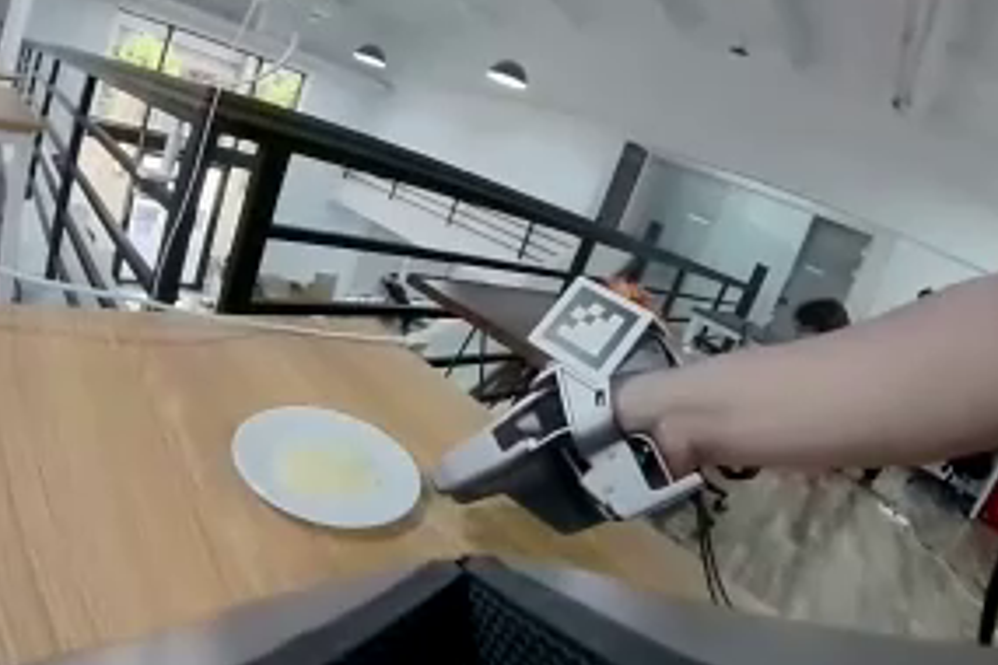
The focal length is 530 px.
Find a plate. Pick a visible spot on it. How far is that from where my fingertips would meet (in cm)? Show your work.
Where the fingertips would meet: at (487, 540), depth ≈ 11.0 cm
Plate: at (320, 467), depth ≈ 40.3 cm
Ahead = object depth − fingertip depth = 40.3 − 11.0 = 29.3 cm
Right of the fingertips ≈ -11.1 cm
Down from the fingertips ≈ 8.1 cm
Distance = √(ahead² + right² + down²) = √(29.3² + (-11.1)² + 8.1²) = 32.4 cm
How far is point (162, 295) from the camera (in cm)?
92.1
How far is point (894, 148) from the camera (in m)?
4.38
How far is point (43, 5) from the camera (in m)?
4.80
